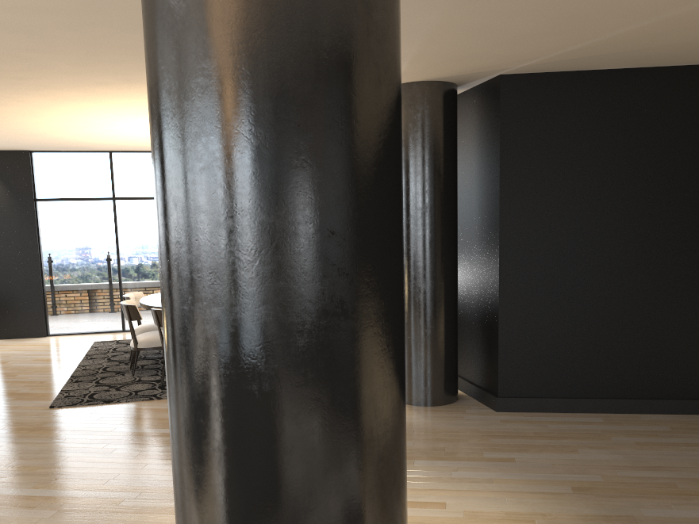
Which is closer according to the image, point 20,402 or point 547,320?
point 547,320

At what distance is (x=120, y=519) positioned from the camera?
150 inches

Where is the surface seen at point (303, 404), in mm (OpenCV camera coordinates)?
(-141, 437, 2121)

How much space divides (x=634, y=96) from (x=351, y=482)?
14.5ft

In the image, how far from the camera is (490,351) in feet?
19.4

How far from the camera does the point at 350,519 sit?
2.22 metres

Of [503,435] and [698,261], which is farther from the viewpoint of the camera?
[698,261]

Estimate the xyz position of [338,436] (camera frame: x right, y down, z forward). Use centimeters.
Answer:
(-4, 55, 218)

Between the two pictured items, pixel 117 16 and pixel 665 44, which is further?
pixel 665 44

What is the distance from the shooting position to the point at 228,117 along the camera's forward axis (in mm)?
2026

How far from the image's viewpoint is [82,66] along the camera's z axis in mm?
5125

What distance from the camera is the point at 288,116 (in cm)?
207

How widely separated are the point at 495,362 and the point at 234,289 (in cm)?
416

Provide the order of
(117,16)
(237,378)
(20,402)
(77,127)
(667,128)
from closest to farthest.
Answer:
(237,378) → (117,16) → (667,128) → (20,402) → (77,127)

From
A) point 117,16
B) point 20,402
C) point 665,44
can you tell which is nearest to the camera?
point 117,16

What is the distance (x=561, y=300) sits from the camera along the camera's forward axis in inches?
223

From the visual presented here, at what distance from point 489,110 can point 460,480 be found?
308cm

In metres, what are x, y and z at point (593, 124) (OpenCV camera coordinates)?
(1.90, -1.07, 5.56)

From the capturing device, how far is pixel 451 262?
6.03m

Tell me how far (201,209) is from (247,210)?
0.43 feet

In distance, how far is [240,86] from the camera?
202cm

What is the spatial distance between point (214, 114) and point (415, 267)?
408 centimetres

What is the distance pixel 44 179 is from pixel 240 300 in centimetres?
954
